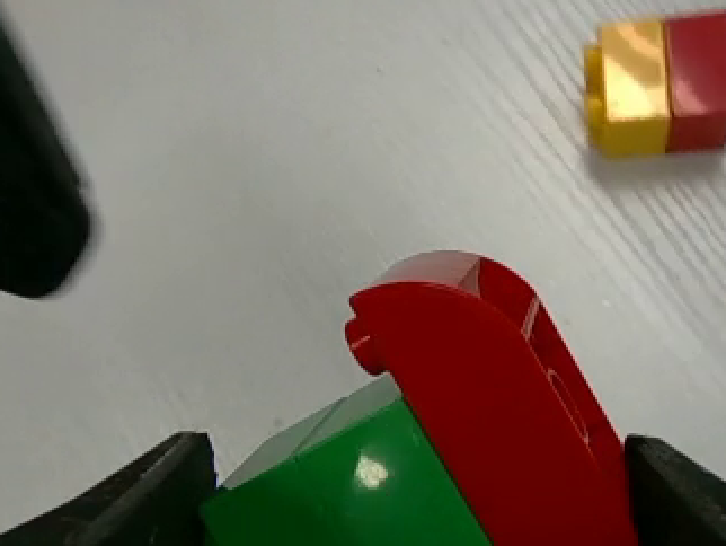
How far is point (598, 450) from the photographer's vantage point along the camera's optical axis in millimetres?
125

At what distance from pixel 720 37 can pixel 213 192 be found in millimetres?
168

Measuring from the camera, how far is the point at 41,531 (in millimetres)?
101

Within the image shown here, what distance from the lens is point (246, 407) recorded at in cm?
29.1

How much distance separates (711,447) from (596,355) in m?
0.04

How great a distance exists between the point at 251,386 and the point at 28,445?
3.31 inches

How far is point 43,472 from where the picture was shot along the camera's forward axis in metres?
0.30

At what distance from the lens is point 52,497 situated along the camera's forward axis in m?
0.30

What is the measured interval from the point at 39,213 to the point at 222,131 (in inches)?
8.94

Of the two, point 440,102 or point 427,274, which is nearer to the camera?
point 427,274

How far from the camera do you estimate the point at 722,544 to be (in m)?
0.09

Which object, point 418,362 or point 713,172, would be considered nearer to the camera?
point 418,362

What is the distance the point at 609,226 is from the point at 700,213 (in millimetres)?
27

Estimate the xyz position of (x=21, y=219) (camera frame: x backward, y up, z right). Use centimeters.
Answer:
(-9.2, 0.5, -3.4)

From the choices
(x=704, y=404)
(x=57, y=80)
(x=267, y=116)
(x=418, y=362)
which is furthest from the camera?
(x=57, y=80)

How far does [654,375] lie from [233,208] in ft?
0.49

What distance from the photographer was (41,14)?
1.130ft

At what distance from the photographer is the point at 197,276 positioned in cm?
30.6

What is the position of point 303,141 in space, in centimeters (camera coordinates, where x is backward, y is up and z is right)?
(-30.5, 4.4, -2.0)

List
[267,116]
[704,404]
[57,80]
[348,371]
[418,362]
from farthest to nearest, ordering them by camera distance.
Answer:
[57,80] → [267,116] → [348,371] → [704,404] → [418,362]

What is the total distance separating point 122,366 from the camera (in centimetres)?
30.6

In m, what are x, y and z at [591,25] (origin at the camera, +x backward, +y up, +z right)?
(-0.287, 0.079, 0.074)

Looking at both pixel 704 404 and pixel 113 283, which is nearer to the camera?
pixel 704 404
